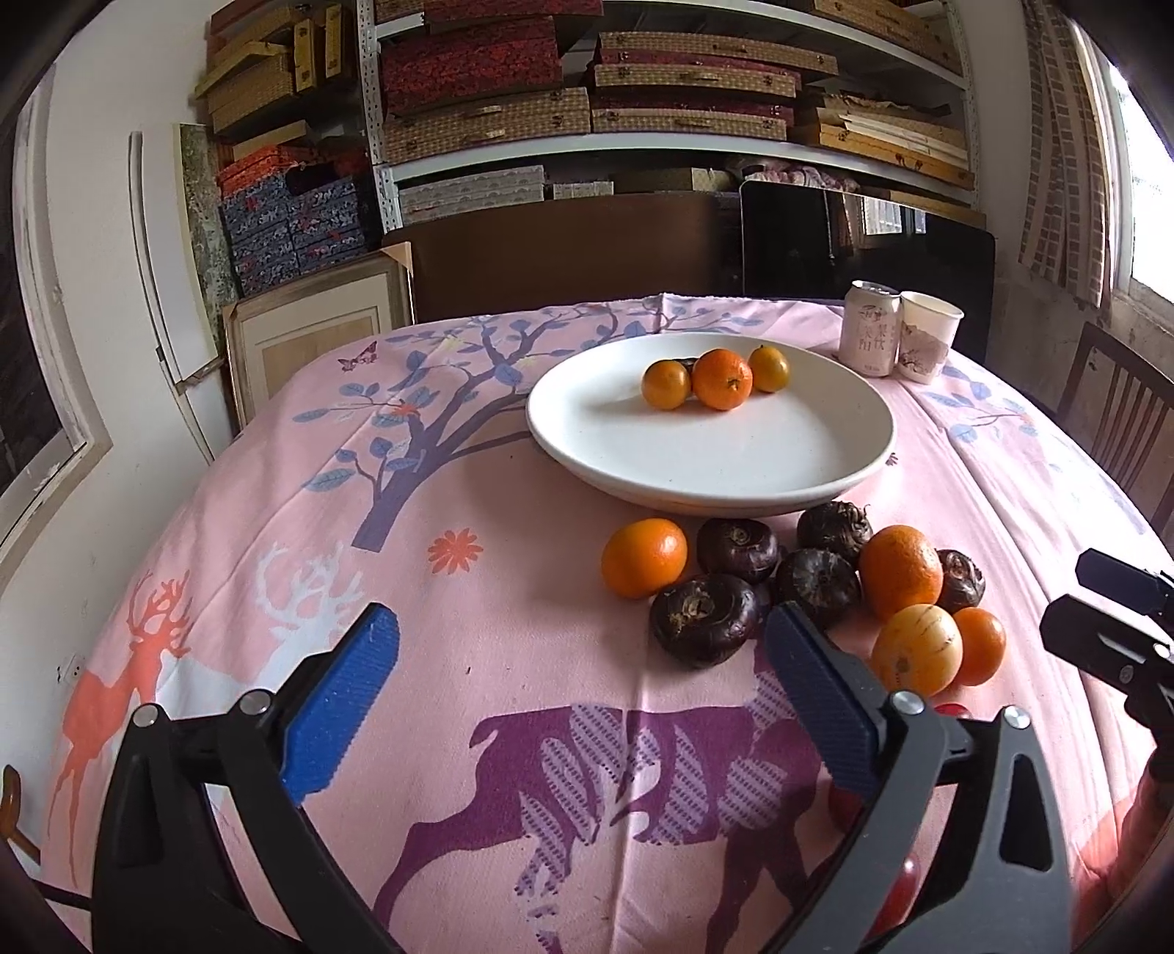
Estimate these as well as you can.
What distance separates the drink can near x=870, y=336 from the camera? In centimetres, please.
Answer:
36 centimetres.
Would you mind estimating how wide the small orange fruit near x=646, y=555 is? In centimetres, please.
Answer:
4 centimetres.
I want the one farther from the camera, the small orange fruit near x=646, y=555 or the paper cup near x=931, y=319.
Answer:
The paper cup.
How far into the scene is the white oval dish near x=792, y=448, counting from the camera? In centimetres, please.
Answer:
28 centimetres.
